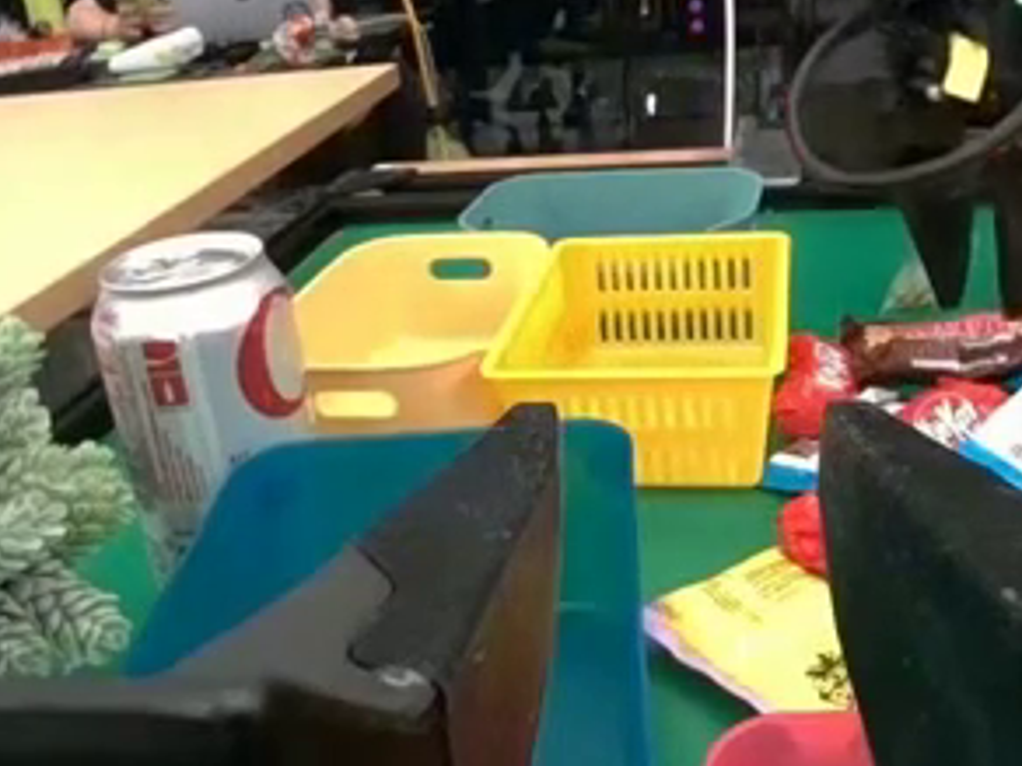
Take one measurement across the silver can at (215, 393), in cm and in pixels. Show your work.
True size ≈ 6.2 cm
Edges: (117, 420), (303, 369)
Apparent size = √((303 − 117)² + (420 − 369)²) = 193 px
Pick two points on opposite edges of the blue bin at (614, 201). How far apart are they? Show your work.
True size ≈ 16.8 cm
Edges: (463, 210), (760, 197)
Apparent size = √((760 − 463)² + (210 − 197)²) = 297 px
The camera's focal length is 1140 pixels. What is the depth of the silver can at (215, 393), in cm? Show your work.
Depth = focal length × true size / apparent size = 1140 × 6.2 / 193 = 36.6 cm
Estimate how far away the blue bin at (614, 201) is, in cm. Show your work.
Depth = focal length × true size / apparent size = 1140 × 16.8 / 297 = 64.5 cm
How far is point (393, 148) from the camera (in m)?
1.33
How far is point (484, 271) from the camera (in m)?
0.64
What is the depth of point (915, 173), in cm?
42.9
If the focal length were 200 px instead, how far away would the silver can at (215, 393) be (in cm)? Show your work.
Depth = focal length × true size / apparent size = 200 × 6.2 / 193 = 6.4 cm
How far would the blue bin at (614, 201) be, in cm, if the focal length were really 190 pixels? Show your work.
Depth = focal length × true size / apparent size = 190 × 16.8 / 297 = 10.7 cm
